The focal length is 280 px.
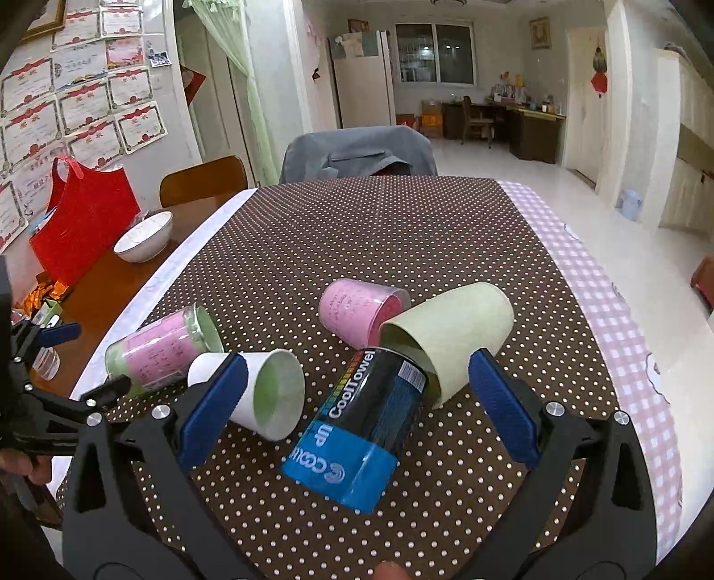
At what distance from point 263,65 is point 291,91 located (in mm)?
351

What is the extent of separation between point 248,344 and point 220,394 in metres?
0.221

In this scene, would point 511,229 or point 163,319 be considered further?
point 511,229

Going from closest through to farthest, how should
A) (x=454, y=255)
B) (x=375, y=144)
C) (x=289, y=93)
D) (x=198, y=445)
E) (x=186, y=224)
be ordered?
(x=198, y=445), (x=454, y=255), (x=186, y=224), (x=375, y=144), (x=289, y=93)

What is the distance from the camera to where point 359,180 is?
2.154 feet

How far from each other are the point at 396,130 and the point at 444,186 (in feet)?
1.306

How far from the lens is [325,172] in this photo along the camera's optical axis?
2.810ft

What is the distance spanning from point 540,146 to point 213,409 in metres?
4.423

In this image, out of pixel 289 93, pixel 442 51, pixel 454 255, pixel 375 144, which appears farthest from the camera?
pixel 442 51

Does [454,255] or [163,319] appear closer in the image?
[163,319]

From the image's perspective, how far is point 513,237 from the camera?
1.343 ft

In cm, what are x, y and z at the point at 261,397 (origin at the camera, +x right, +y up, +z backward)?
(-7.4, -9.0, -19.1)

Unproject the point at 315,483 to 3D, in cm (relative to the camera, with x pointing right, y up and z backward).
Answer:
(-2.4, -11.2, -12.2)

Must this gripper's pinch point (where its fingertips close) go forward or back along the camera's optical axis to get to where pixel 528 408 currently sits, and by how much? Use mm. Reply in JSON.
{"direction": "back", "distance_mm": 63}

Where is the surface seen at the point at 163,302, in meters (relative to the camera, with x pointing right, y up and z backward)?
(-0.310, -0.034, -0.361)

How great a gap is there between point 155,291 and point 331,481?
43.7 centimetres

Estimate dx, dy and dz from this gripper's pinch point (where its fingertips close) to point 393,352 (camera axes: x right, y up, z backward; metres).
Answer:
(0.025, -0.015, -0.065)

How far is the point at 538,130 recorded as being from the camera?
2826 mm

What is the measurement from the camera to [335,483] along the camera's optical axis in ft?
0.404

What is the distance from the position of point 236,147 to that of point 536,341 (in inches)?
103.95

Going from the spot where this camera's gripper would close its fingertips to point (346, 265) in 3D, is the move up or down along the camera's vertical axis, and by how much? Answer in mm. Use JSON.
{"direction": "up", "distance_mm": 59}

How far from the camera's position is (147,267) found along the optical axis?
45.7 cm

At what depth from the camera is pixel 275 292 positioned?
1.165 feet

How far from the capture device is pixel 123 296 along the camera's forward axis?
1.269 ft

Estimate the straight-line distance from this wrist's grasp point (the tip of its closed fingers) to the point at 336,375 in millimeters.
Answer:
137

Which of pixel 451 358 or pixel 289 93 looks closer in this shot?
pixel 451 358

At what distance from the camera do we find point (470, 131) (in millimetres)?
3859
